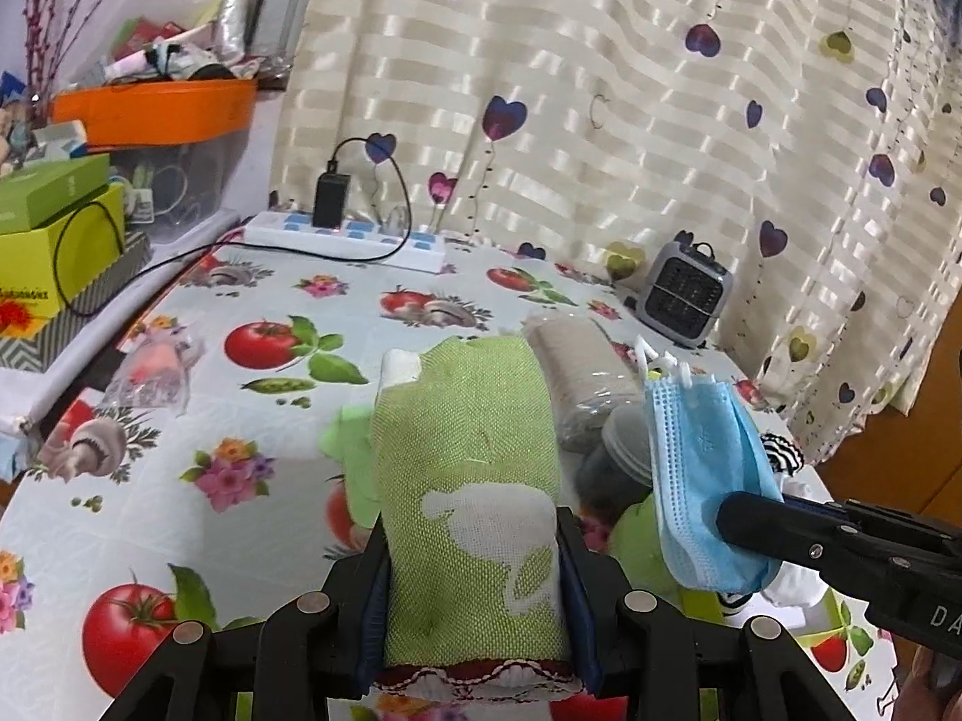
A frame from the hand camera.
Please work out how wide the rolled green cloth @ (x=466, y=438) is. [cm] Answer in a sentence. The real width of the rolled green cloth @ (x=466, y=438) is roughly 4.2 cm.
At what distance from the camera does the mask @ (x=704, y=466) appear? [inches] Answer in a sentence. In this image, the depth of the mask @ (x=704, y=466) is roughly 5.2 in.
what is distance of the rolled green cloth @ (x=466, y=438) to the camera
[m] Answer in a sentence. The camera sees the rolled green cloth @ (x=466, y=438) at a depth of 0.111 m.
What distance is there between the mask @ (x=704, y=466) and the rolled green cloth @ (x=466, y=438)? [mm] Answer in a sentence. The real-world distance between the mask @ (x=704, y=466) and the rolled green cloth @ (x=466, y=438) is approximately 85 mm.
